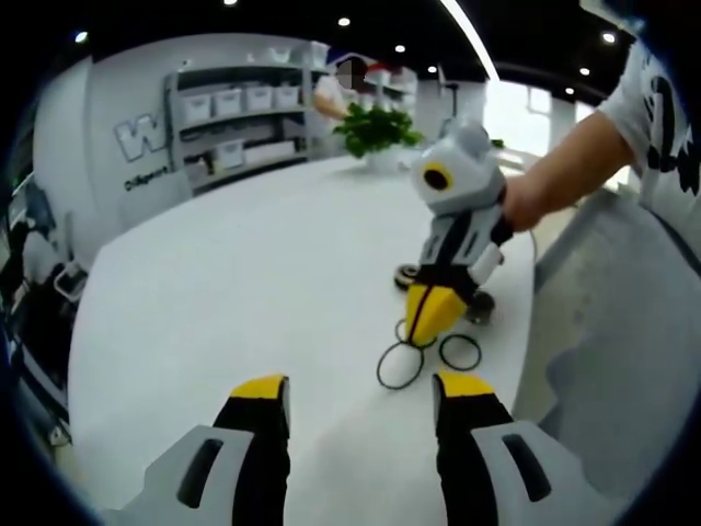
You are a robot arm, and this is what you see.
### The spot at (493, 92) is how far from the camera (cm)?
299.8

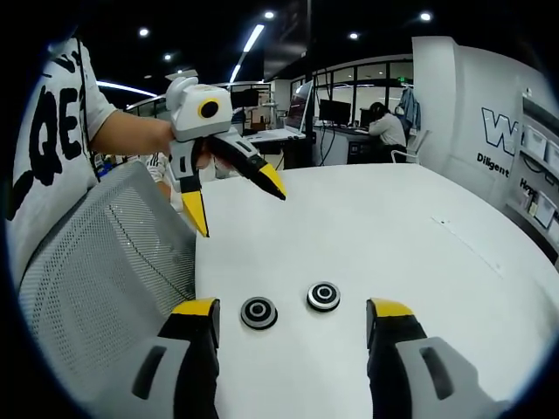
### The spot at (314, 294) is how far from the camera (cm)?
21.9

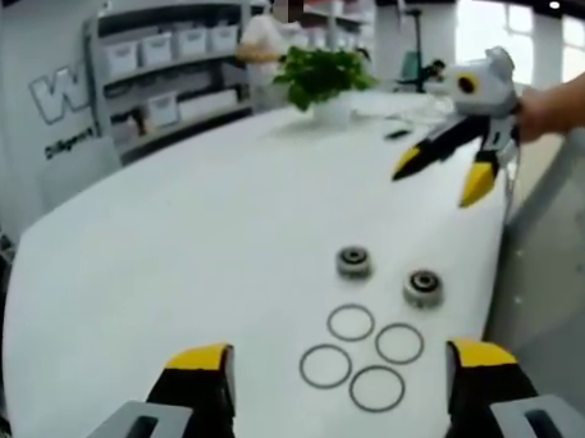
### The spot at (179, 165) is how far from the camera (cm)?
79.1

